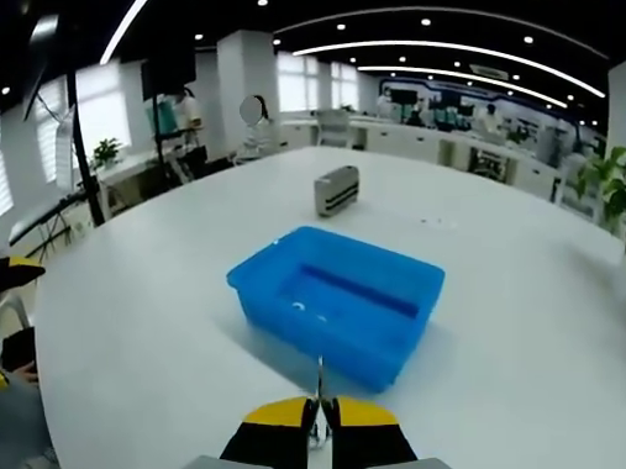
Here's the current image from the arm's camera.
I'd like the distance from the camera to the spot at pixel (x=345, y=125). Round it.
278 cm or so.
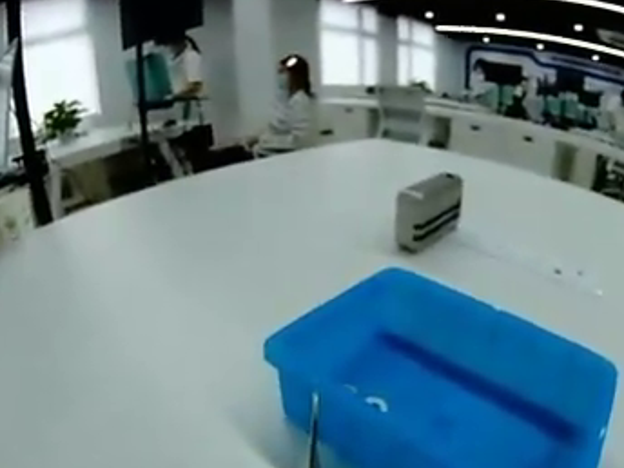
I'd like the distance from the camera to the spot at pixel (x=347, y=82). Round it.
559 cm or so.
